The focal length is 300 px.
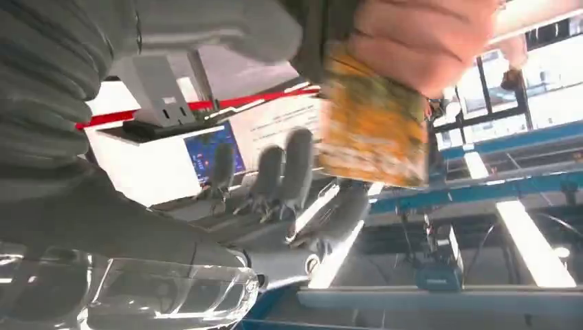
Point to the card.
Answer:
[370, 124]

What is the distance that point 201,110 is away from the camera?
6.048 feet

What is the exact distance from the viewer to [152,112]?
1.37 metres
